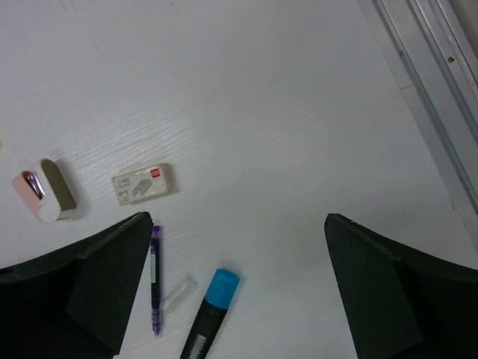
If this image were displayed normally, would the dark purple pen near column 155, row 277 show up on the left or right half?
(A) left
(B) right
(A) left

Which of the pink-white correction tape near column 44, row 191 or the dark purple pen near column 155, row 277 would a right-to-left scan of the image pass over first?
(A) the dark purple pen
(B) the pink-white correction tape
(A) the dark purple pen

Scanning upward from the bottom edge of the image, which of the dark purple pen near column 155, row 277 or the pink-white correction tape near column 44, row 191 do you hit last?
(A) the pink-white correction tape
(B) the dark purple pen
(A) the pink-white correction tape

